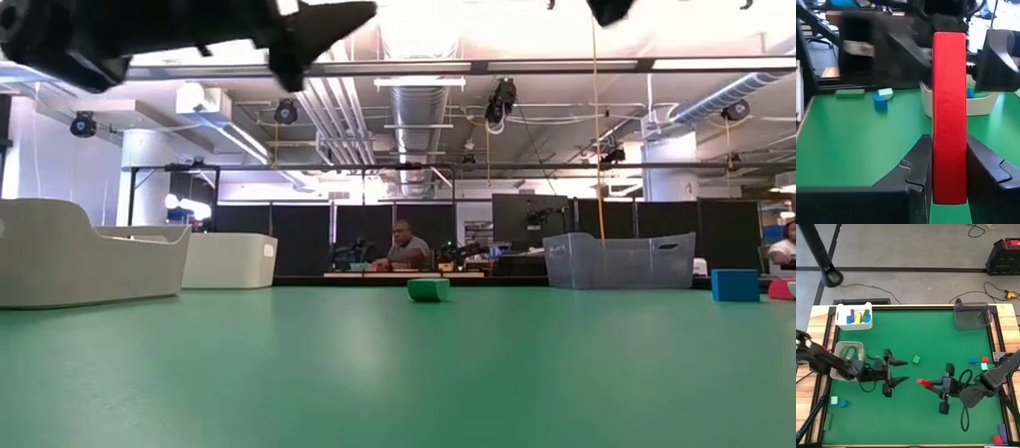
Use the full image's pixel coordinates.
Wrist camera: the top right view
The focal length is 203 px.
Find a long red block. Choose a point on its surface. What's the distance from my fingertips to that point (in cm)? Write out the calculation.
Where the fingertips would meet: pixel (951, 146), depth ≈ 10.9 cm
Long red block: pixel (949, 112), depth ≈ 9.1 cm
Forward = object depth − fingertip depth = 9.1 − 10.9 = -1.8 cm
Right of the fingertips ≈ -0.3 cm
Down from the fingertips ≈ -1.8 cm
Total distance = √(forward² + right² + down²) = √((-1.8)² + (-0.3)² + (-1.8)²) = 2.6 cm
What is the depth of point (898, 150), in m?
0.421
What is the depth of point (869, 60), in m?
0.189
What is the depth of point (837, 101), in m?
0.553
